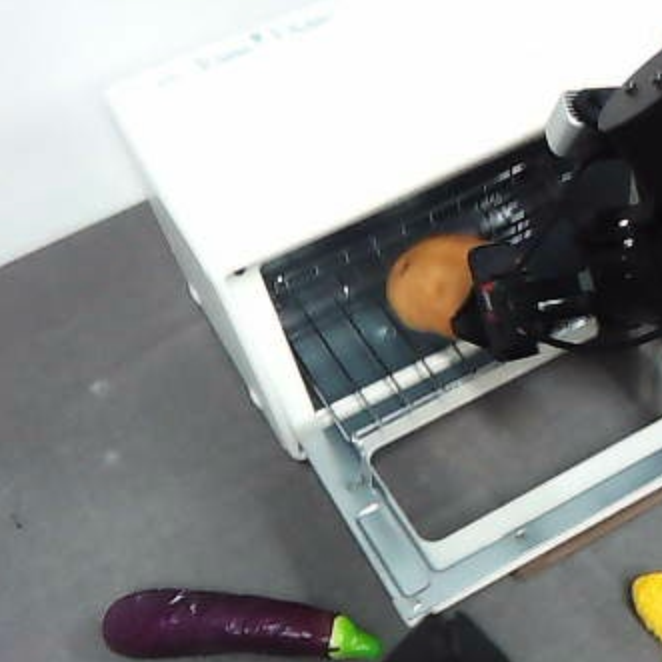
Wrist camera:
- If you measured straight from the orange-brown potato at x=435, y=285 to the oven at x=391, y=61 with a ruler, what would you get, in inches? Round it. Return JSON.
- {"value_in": 6}
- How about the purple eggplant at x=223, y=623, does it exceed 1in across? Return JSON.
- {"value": true}
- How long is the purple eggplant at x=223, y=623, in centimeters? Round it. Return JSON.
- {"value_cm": 16}
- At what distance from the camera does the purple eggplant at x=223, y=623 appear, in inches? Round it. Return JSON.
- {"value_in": 21}
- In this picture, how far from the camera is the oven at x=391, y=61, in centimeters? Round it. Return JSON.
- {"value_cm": 55}
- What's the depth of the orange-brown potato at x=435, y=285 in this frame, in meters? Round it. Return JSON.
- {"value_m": 0.53}
